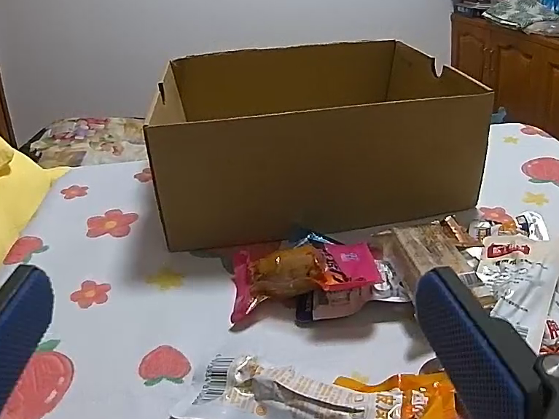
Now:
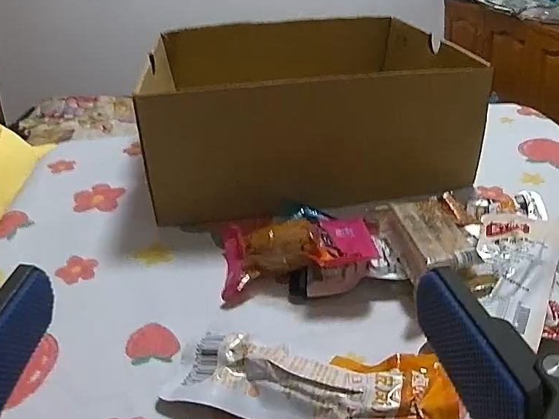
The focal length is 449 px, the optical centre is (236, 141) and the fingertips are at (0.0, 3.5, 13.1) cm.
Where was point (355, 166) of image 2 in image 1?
[359, 192]
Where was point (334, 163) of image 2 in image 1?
[339, 189]
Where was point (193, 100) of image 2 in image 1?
[203, 130]
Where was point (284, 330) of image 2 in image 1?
[290, 352]
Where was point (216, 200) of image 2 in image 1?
[225, 226]
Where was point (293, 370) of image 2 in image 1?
[298, 390]
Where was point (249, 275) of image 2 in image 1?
[257, 299]
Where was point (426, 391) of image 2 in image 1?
[426, 409]
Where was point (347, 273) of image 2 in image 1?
[351, 297]
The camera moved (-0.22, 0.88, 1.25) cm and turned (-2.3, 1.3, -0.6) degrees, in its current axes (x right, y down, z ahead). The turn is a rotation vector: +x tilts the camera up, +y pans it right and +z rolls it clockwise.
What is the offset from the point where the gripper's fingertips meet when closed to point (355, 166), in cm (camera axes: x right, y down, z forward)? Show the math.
Same point in image 1: (359, 192)
Lens distortion: small
Corrected for the turn = (359, 192) rotated by (2.3, -1.3, 0.6) degrees = (347, 175)
Parallax in y = 175 − 166 = 9 px, too small to triangulate
Depth ≈ 36.3 cm
Right of the camera ≈ 9.9 cm
Down from the camera ≈ 2.1 cm
From the fingertips = (right, down, depth) − fingertips = (9.9, 2.1, 36.3) − (0.0, 3.5, 13.1) = (9.9, -1.4, 23.2) cm
Between the fingers? no
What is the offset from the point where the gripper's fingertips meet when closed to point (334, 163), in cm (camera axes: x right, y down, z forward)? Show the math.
Same point in image 1: (339, 189)
Lens distortion: small
Corrected for the turn = (339, 189) rotated by (2.3, -1.3, 0.6) degrees = (328, 172)
Parallax in y = 172 − 163 = 9 px, too small to triangulate
Depth ≈ 35.9 cm
Right of the camera ≈ 8.0 cm
Down from the camera ≈ 1.8 cm
From the fingertips = (right, down, depth) − fingertips = (8.0, 1.8, 35.9) − (0.0, 3.5, 13.1) = (8.0, -1.7, 22.8) cm
Between the fingers? no
